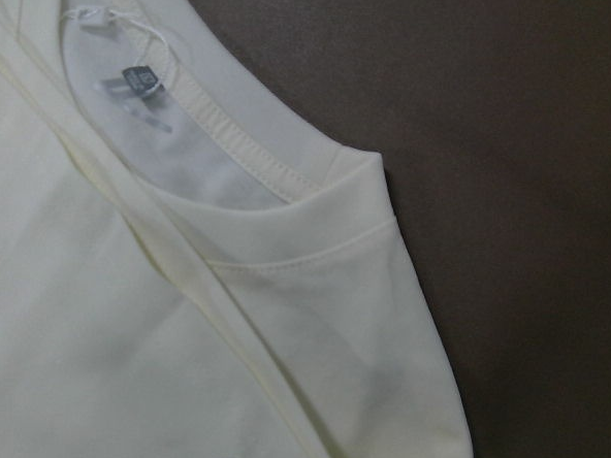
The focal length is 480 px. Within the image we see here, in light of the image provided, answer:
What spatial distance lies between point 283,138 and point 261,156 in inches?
0.41

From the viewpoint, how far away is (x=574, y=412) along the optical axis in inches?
5.91

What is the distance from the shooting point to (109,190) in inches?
7.38

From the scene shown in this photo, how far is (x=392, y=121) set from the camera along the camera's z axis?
6.69 inches

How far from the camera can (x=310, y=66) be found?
178 mm

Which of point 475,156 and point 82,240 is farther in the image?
point 82,240

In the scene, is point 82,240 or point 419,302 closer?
point 419,302

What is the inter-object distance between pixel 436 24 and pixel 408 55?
0.01m

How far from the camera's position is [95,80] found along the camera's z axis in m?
0.19

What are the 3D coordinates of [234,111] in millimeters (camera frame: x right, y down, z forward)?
(-27, -44, 180)

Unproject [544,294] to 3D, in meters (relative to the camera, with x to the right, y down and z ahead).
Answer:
(0.078, 0.021, 0.155)

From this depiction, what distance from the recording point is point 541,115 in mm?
160

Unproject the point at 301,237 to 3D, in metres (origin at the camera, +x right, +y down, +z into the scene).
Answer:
(-0.001, 0.003, 0.168)

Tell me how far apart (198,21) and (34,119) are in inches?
3.14

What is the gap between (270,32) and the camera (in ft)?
0.60

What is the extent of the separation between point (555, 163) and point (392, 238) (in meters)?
0.06

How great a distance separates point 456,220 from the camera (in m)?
0.16

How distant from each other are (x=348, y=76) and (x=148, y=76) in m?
0.08

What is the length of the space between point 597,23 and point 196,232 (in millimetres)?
157

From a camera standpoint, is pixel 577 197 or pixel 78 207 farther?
pixel 78 207

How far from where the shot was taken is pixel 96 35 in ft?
0.63
